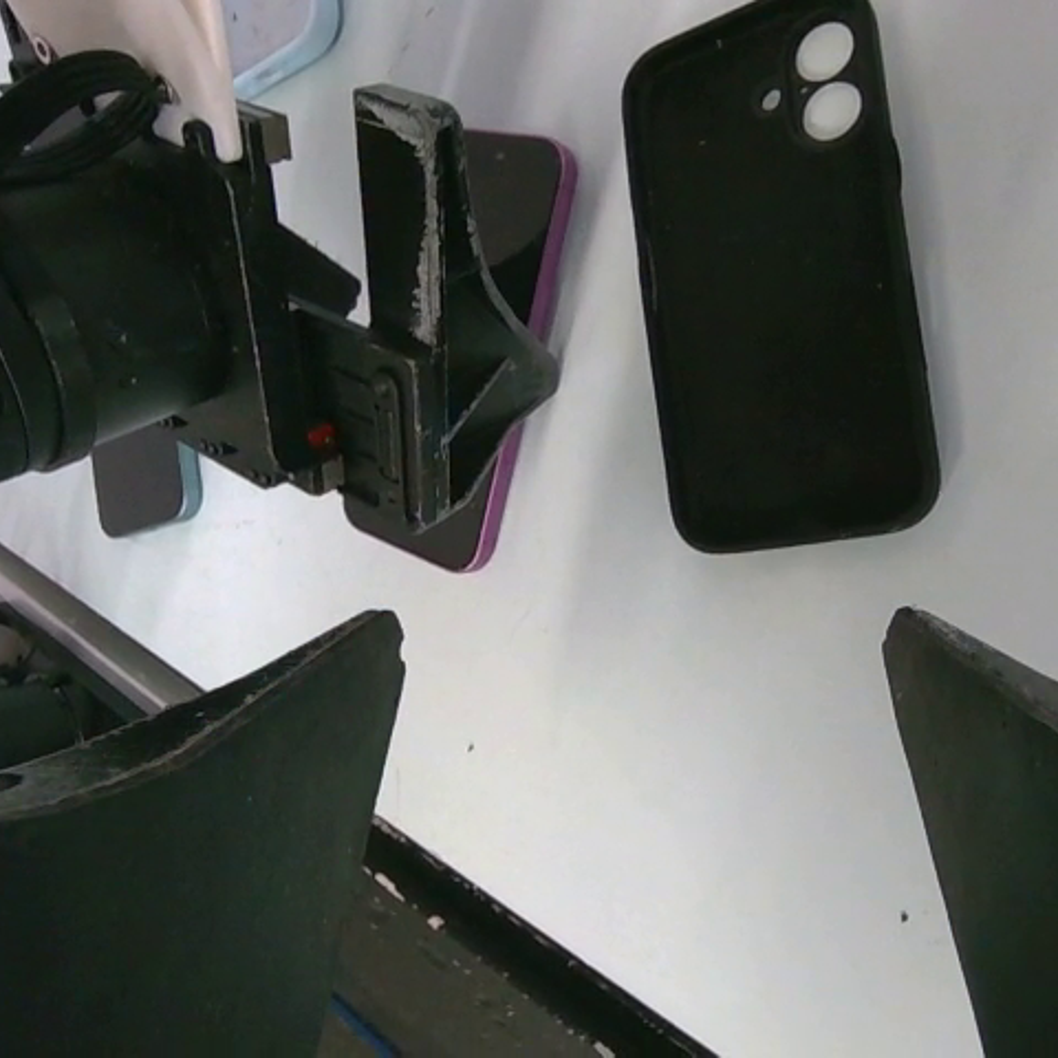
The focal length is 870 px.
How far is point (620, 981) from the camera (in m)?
0.275
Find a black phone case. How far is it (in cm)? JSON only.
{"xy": [774, 243], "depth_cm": 24.7}
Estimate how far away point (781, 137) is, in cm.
24.7
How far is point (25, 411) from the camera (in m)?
0.165
